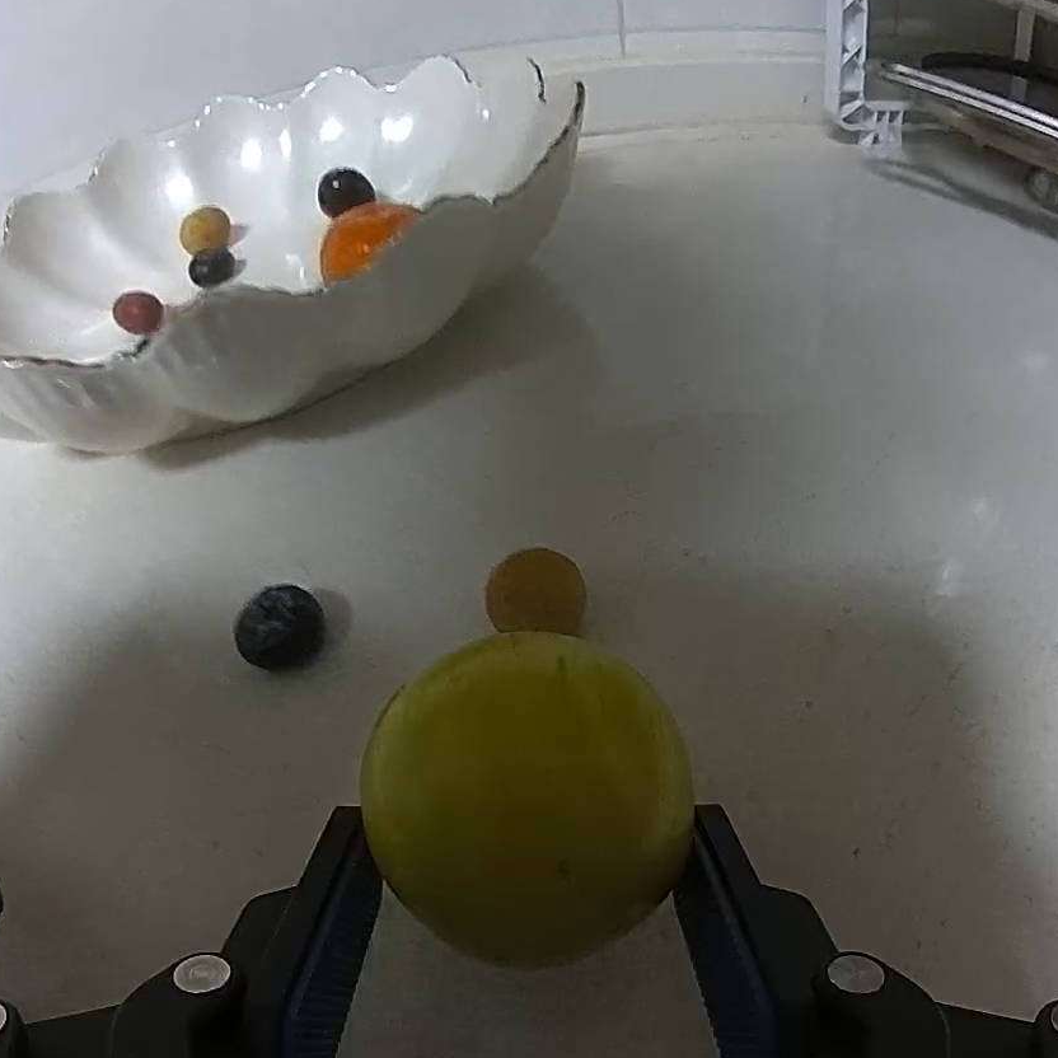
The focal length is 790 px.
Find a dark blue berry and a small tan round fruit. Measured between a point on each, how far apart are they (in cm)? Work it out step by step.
Dark blue berry: at (277, 626), depth: about 17.4 cm
Small tan round fruit: at (538, 591), depth: about 16.8 cm
Difference across the image: about 6.0 cm
Depth difference = 17.4 - 16.8 = 0.6 cm
Straight-line distance = sqrt(difference across the image^2 + depth difference^2) = sqrt(6.0^2 + 0.6^2) = 6.0 cm
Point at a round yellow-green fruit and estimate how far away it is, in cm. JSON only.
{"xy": [525, 795], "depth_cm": 9.7}
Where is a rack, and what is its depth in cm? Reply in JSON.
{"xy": [852, 4], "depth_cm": 29.8}
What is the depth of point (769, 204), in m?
0.320
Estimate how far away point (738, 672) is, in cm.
16.8
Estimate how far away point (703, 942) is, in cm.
9.8
